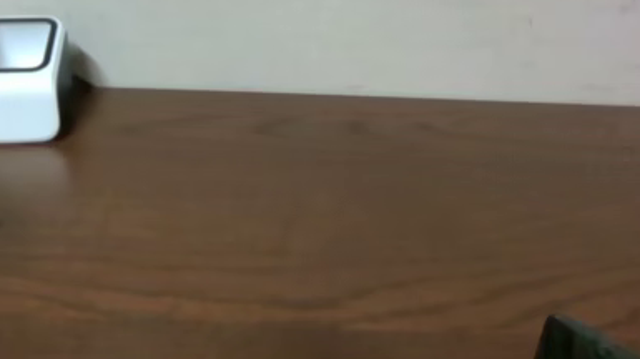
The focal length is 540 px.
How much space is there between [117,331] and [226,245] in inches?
3.91

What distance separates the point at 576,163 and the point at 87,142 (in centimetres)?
45.3

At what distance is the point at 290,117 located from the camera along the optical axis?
22.03 inches

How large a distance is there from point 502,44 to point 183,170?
14.59 inches

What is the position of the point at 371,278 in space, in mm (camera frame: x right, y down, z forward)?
(33, 65, 362)

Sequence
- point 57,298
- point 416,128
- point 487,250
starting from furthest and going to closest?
1. point 416,128
2. point 487,250
3. point 57,298

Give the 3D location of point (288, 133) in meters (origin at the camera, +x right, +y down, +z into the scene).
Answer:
(-0.032, -0.045, 0.526)

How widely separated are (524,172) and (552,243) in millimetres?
102

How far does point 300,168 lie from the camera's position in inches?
18.59

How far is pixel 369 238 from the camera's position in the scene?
39.8 cm

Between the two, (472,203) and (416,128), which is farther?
(416,128)

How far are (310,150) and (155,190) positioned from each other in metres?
0.148

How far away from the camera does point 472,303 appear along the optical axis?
0.352 metres

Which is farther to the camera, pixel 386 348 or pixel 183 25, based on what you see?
pixel 183 25

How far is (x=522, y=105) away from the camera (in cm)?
63.1

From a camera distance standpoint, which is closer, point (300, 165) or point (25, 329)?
point (25, 329)

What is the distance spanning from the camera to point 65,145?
0.473 meters

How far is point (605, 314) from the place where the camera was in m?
0.354

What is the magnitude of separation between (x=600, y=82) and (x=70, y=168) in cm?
56.5

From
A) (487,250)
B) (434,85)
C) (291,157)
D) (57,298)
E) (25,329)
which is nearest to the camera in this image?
(25,329)

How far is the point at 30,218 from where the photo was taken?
379 mm

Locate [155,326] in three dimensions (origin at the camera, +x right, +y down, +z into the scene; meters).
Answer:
(-0.096, 0.086, 0.308)

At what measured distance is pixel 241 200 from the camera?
425mm
